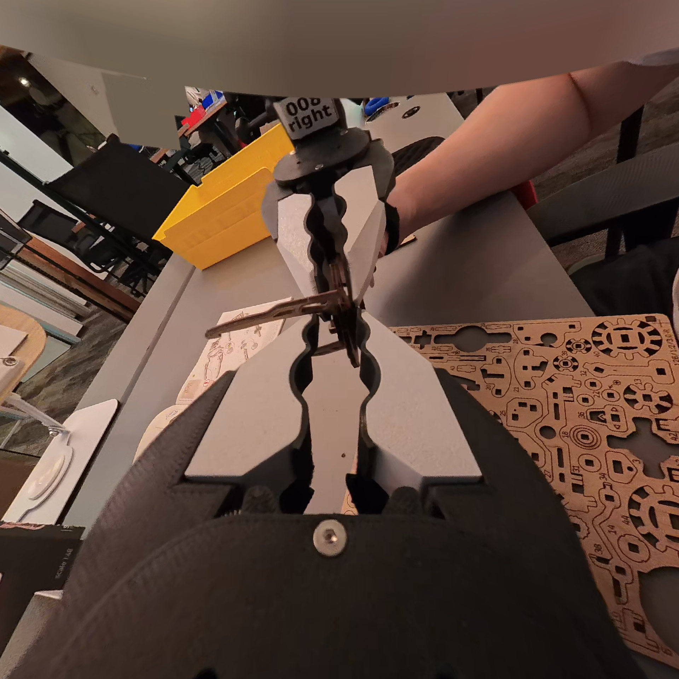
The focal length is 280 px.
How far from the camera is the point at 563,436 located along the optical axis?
0.532 feet

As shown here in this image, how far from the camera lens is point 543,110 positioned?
0.25 meters

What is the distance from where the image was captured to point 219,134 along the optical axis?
3720 mm

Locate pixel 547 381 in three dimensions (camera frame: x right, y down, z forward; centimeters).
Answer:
(13.2, 2.7, 18.1)

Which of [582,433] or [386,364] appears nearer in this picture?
[386,364]

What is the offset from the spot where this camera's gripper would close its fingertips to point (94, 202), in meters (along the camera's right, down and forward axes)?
(-0.720, -0.388, 0.684)

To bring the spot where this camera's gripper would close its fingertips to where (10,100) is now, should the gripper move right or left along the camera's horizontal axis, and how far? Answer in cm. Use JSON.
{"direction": "left", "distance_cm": 537.9}

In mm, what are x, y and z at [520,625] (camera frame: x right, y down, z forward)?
(26, 41, 41)

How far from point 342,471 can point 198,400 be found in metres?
0.16

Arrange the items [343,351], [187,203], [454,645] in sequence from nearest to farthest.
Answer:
[454,645], [343,351], [187,203]

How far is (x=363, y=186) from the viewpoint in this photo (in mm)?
172

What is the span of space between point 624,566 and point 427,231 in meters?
0.30

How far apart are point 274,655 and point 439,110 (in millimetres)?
652

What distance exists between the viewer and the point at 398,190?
0.892ft

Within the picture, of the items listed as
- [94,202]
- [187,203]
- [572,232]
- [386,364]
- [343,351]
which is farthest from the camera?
[94,202]

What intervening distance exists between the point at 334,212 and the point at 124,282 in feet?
9.17

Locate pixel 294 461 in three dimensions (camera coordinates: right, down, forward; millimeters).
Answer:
(-11, 31, 72)

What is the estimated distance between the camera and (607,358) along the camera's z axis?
17.2 centimetres

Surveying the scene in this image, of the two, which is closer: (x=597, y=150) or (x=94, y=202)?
(x=94, y=202)

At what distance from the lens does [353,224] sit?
6.11 inches

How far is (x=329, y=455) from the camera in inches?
8.98

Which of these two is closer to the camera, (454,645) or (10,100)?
(454,645)

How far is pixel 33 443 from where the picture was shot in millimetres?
2421

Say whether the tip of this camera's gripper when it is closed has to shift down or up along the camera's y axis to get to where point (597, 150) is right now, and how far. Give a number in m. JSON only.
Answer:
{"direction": "up", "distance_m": 0.782}

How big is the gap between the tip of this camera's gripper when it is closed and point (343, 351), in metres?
0.13

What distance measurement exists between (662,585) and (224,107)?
510.9cm

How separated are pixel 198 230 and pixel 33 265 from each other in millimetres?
2637
